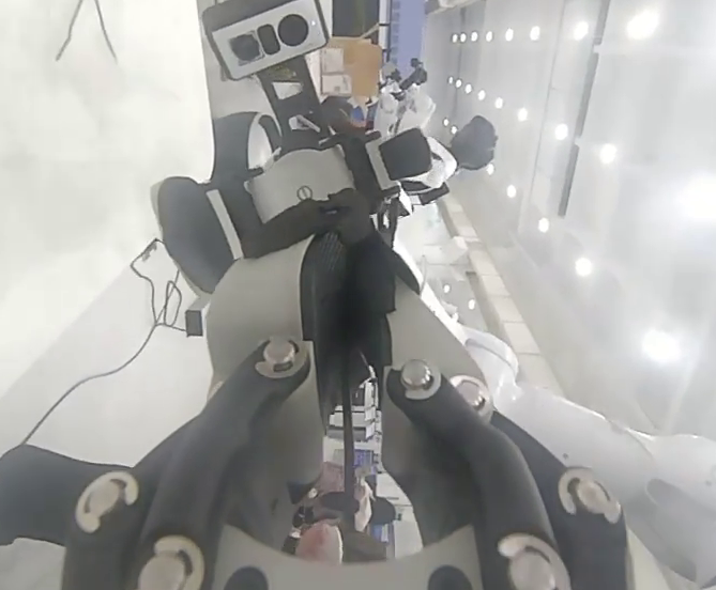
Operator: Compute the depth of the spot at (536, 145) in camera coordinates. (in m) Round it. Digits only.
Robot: 6.4
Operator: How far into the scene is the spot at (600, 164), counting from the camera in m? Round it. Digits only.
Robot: 5.6
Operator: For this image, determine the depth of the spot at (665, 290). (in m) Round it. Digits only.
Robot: 5.0
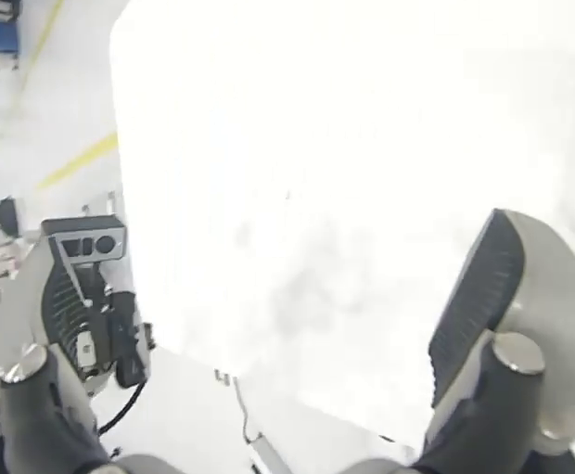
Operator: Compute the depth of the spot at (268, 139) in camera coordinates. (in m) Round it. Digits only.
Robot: 0.4
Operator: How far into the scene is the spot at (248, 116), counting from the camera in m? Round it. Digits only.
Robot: 0.4
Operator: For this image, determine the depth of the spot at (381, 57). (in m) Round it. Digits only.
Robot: 0.3
